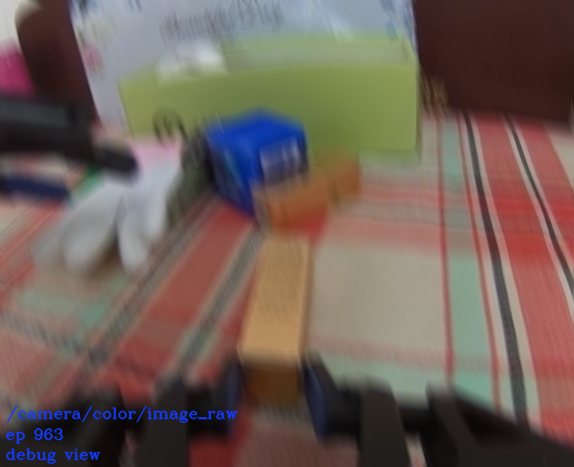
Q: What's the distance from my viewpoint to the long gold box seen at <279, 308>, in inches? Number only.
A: 5.7
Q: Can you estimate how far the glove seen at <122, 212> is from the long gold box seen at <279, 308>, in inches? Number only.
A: 6.4
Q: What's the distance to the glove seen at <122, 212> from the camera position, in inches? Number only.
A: 10.1
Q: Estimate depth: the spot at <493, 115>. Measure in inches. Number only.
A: 16.7
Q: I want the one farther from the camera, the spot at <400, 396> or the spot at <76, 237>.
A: spot at <76, 237>
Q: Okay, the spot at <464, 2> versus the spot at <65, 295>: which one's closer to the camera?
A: spot at <65, 295>
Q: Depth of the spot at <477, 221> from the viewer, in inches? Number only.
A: 10.0
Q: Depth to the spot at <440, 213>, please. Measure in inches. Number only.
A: 10.4
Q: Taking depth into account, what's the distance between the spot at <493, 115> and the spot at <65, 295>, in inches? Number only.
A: 18.9
